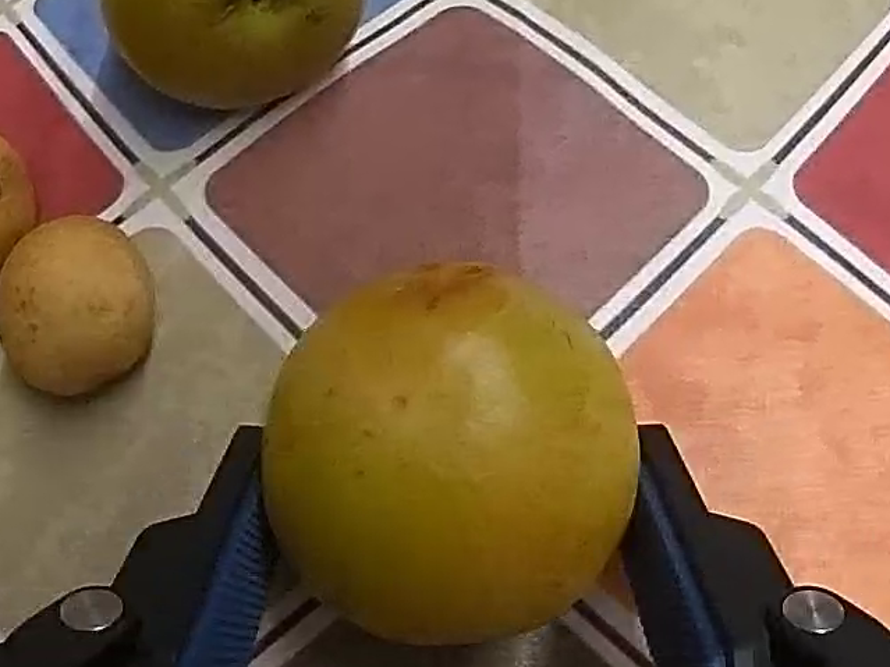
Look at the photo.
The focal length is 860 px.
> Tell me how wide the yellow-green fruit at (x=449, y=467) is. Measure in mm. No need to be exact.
approximately 44 mm
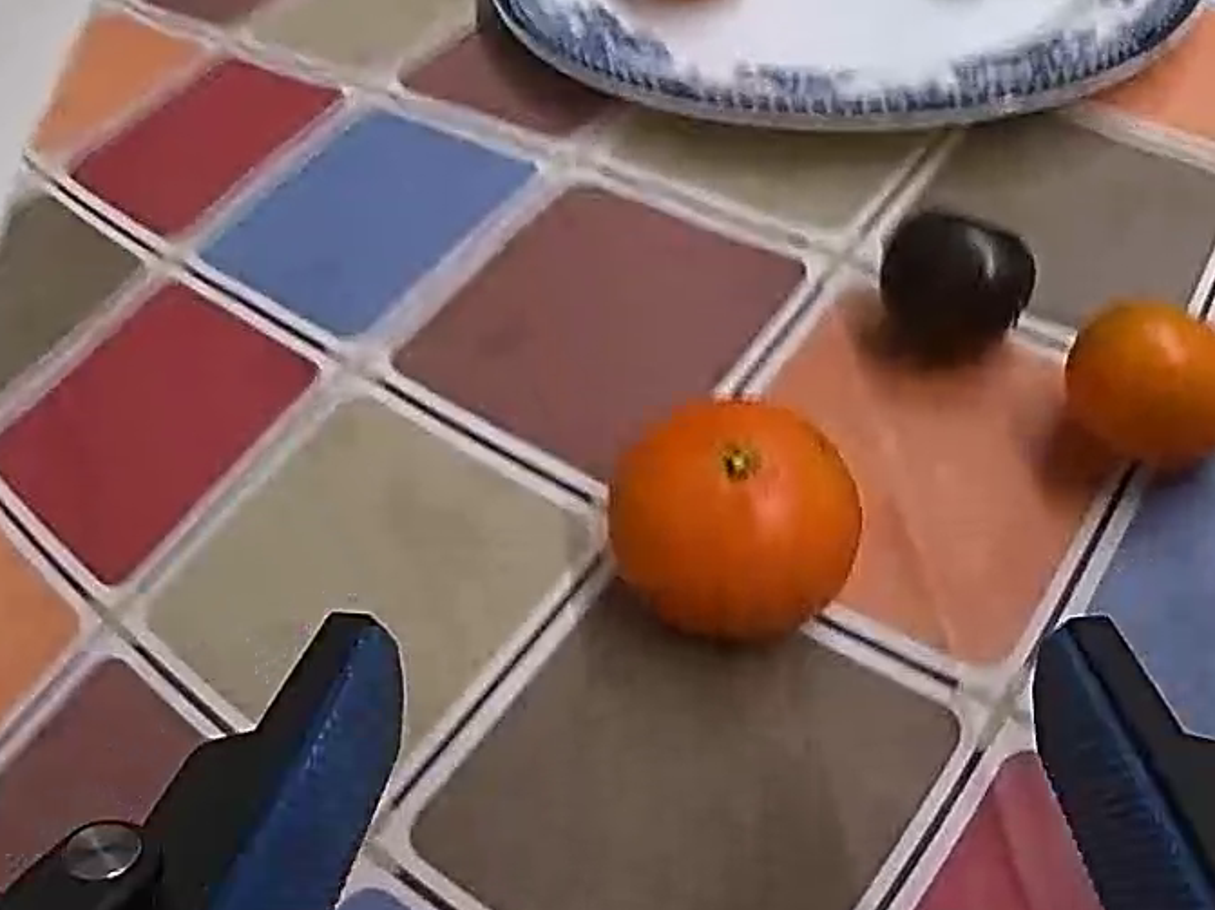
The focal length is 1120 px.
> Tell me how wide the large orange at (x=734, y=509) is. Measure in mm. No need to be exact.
approximately 39 mm
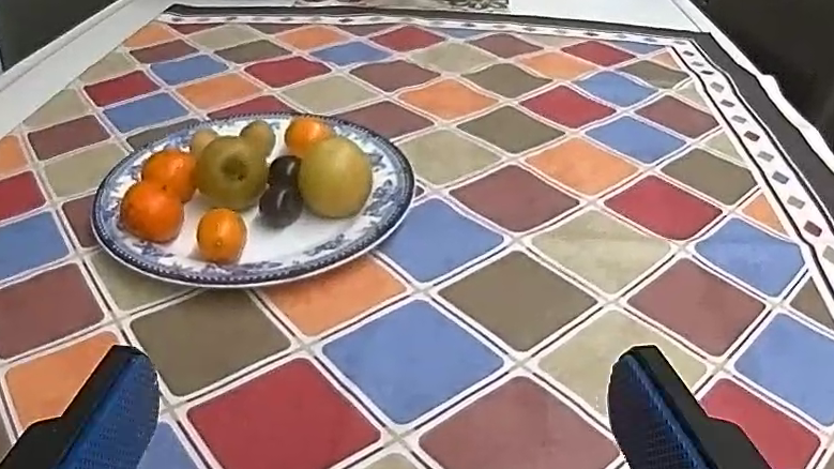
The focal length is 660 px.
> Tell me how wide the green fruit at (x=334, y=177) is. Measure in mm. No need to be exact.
approximately 46 mm
